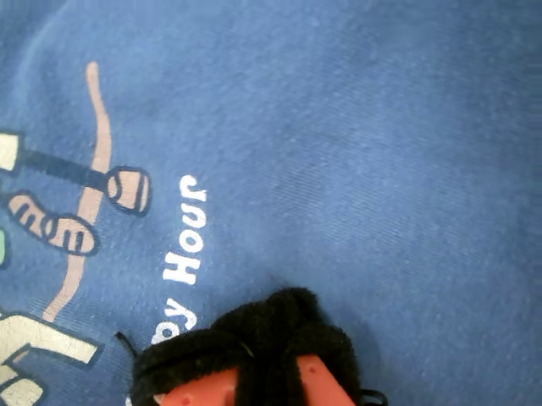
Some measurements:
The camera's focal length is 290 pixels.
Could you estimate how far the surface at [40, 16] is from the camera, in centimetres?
around 11.2 cm

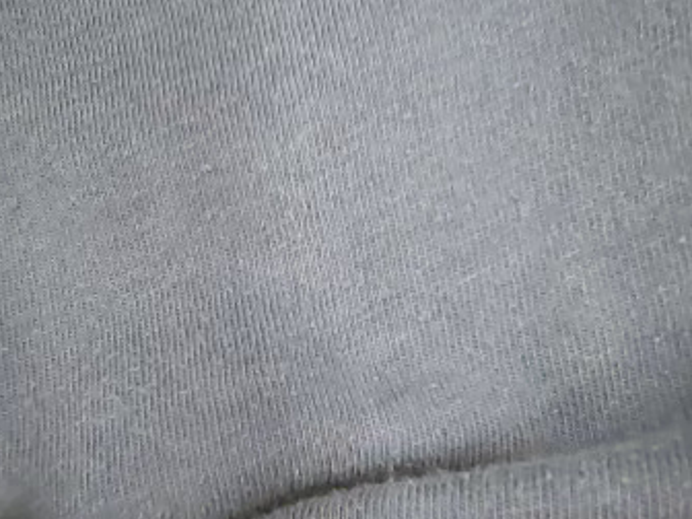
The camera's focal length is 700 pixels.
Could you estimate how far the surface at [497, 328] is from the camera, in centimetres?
around 9.9 cm

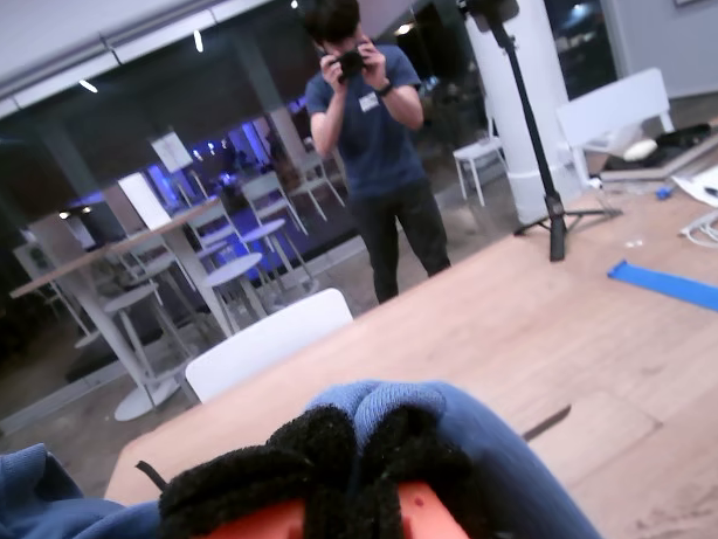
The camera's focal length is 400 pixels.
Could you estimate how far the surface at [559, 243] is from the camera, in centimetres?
around 89.2 cm

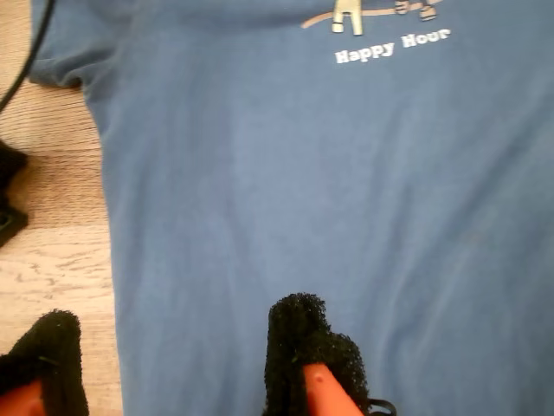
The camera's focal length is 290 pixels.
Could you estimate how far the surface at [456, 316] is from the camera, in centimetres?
around 18.8 cm

